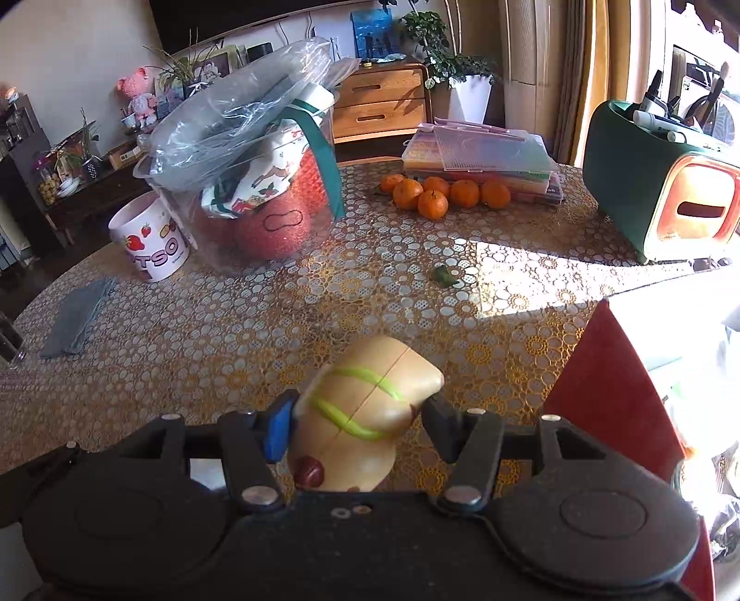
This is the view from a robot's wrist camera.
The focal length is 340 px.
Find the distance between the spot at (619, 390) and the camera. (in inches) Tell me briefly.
Relative to the camera, the spot at (619, 390) sits at a depth of 4.9 inches.
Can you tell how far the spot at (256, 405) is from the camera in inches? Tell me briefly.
Relative to the camera, the spot at (256, 405) sits at a depth of 9.9 inches.
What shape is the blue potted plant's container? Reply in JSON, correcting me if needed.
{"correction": "The large plant's pot is white, not blue", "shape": "tapered, narrower at the bottom"}
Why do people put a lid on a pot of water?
A lid traps heat, so the water boils faster.
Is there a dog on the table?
No, there's no dog.
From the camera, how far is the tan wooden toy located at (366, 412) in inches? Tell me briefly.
The range from the camera to the tan wooden toy located at (366, 412) is 4.4 inches.
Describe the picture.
A black gripper holds a tan object with green stripes over a table with a lacy patterned cover, with oranges, a mug, a clear bag and a green container around it in a sunlit room.
